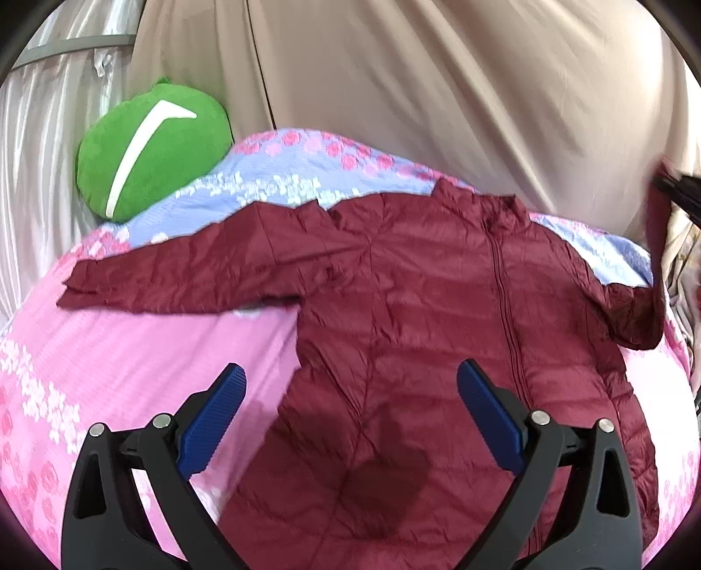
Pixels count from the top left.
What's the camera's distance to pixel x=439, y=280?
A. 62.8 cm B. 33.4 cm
B

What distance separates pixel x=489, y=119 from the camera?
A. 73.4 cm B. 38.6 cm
B

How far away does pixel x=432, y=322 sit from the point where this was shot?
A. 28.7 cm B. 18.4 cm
A

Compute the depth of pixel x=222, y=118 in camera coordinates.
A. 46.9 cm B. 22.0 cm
A

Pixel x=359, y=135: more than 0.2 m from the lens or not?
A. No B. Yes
B

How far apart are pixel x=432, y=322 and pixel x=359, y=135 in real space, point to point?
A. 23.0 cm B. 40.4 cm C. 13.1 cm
B

